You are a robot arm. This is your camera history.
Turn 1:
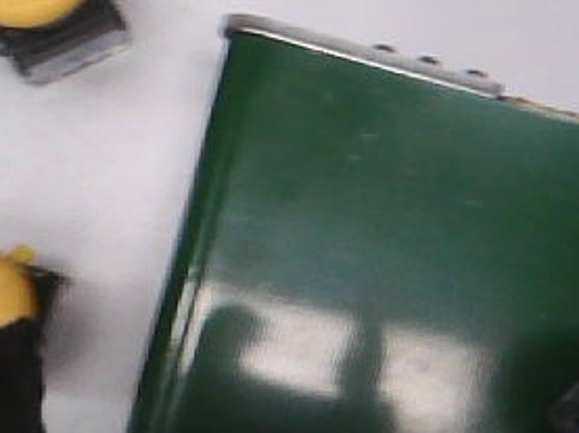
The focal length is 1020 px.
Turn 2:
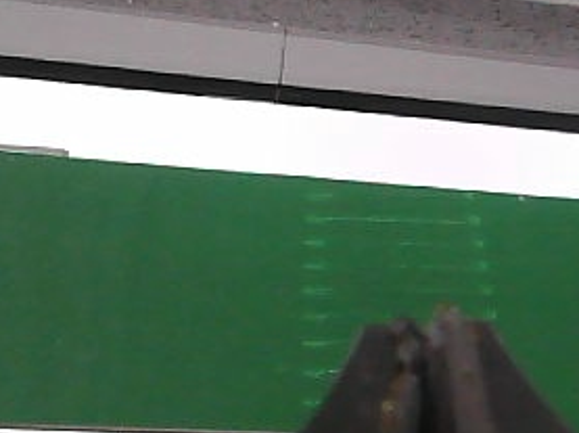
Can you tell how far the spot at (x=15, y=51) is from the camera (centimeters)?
roughly 64.2 centimetres
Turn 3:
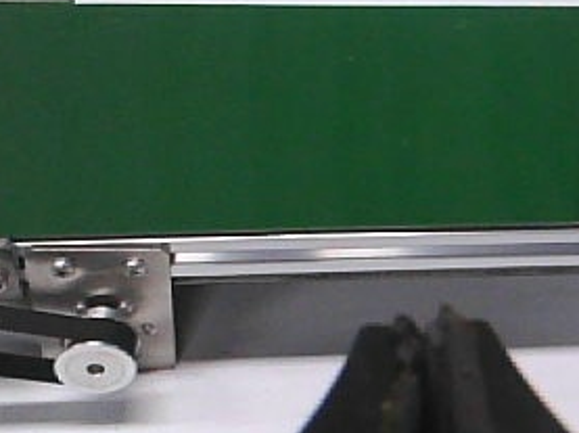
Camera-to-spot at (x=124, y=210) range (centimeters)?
roughly 38.3 centimetres
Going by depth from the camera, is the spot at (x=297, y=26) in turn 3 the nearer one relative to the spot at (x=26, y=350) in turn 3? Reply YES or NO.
NO
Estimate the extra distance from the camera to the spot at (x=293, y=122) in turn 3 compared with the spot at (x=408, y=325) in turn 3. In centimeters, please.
roughly 30.3 centimetres
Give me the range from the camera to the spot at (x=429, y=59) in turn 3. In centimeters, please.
roughly 45.2 centimetres
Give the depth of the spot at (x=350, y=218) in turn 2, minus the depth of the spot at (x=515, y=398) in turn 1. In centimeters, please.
18.1 centimetres
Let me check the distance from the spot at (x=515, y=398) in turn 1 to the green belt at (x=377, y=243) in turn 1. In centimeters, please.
roughly 5.7 centimetres
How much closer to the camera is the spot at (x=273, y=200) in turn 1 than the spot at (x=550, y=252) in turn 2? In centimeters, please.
17.3 centimetres
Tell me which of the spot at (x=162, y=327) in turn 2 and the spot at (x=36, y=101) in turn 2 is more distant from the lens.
the spot at (x=36, y=101) in turn 2
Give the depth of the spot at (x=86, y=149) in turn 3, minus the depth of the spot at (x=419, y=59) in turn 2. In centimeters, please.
-22.0 centimetres
